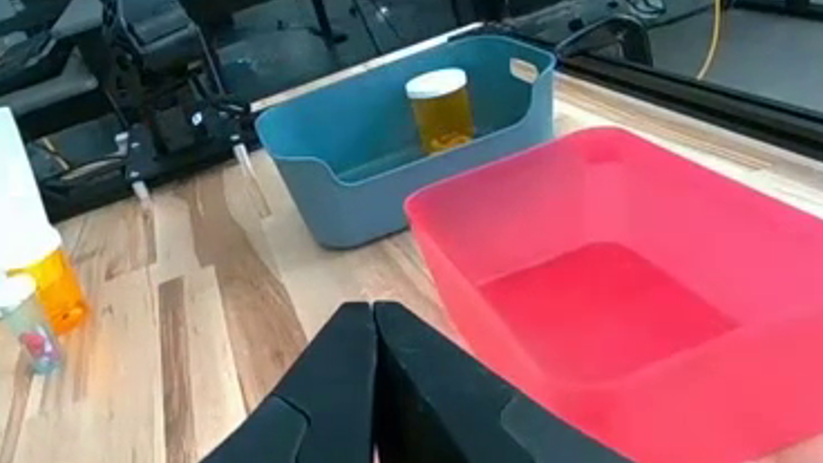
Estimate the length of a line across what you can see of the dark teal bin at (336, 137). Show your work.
True size ≈ 18.7 cm
Opposite edges: (288, 187), (551, 85)
Size in pixels = √((551 − 288)² + (187 − 85)²) = 282 px
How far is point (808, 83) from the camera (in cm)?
238.1
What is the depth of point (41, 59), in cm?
115.6
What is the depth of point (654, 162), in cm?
37.4
